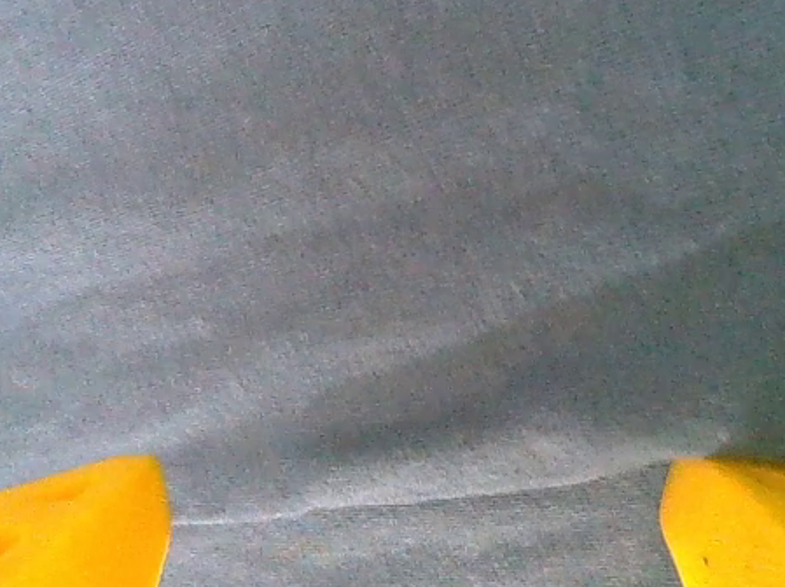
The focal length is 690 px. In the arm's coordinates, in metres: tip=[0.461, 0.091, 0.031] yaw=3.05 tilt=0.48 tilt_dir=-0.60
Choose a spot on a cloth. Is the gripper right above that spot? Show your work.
Cloth: pixel (429, 172)
Spot straight below the gripper: (458, 436)
Gap right in the image ≈ -0.004 m
Gap up in the image ≈ 0.042 m
Image right, in the arm's axes = (cos(yaw), sin(yaw)) = (cos(3.05), sin(3.05)) = (-0.996, 0.091)
Image up, in the arm's axes = (-sin(yaw), cos(yaw)) = (-0.091, -0.996)
Move = gap right * image right + gap up * image up = -0.004 * (-0.996, 0.091) + 0.042 * (-0.091, -0.996) = (0.000, -0.042) m
Target = tip + move = (0.461, 0.091) + (0.000, -0.042) = (0.461, 0.049) m
Distance to move = sqrt(0.000^2 + (-0.042)^2) = 0.042 m
Lined up (within 0.02 m)? 0.042 >= 0.02, so no
